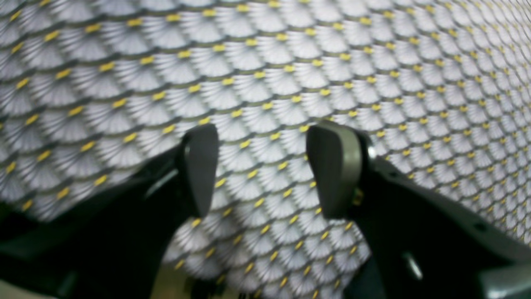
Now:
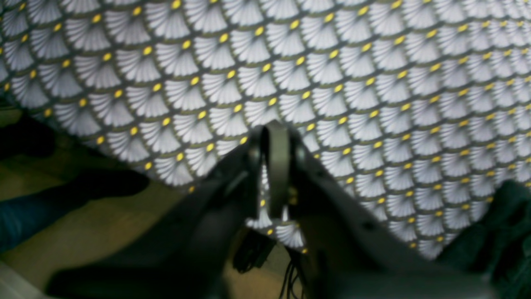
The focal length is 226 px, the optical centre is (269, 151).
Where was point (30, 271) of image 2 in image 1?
out of view
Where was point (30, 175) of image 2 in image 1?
out of view
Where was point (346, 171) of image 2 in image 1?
[254, 194]
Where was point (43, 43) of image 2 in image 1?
out of view
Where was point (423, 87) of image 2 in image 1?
[319, 110]
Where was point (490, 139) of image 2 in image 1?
[387, 154]
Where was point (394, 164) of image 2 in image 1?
[301, 184]
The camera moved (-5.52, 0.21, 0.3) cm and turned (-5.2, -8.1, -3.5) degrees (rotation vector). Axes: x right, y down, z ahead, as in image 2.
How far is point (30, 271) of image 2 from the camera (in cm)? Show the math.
In image 1: out of view, so can't triangulate
Depth by eye: about 93.1 cm
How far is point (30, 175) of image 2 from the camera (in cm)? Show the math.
In image 1: out of view, so can't triangulate
Depth by eye: about 86.9 cm
